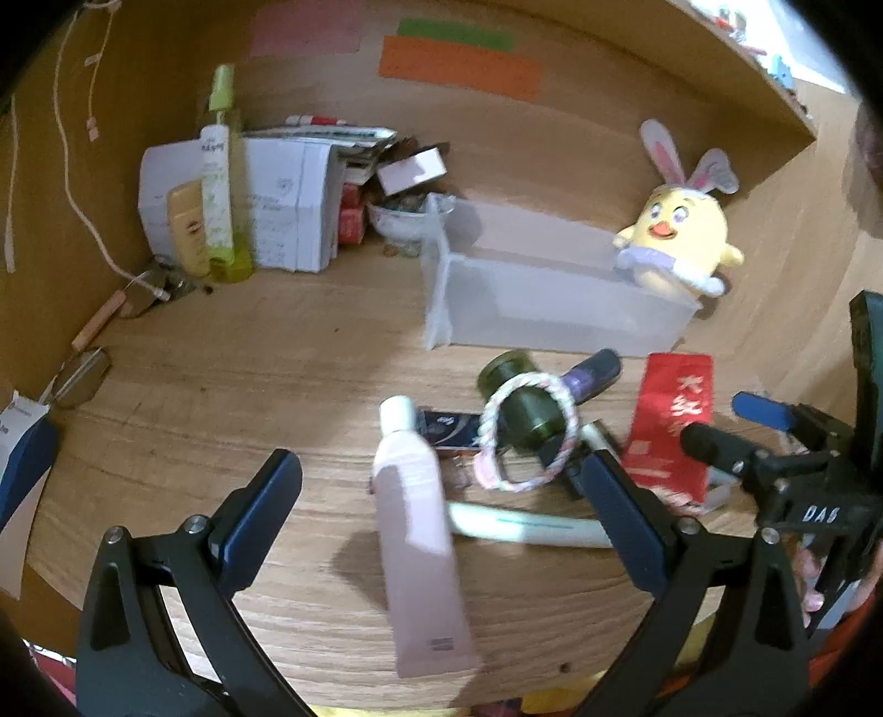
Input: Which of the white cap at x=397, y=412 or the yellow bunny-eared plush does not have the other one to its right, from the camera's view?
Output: The yellow bunny-eared plush
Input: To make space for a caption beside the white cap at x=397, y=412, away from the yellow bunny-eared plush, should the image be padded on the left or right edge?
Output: Left
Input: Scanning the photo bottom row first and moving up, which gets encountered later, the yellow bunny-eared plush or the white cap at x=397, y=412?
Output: The yellow bunny-eared plush
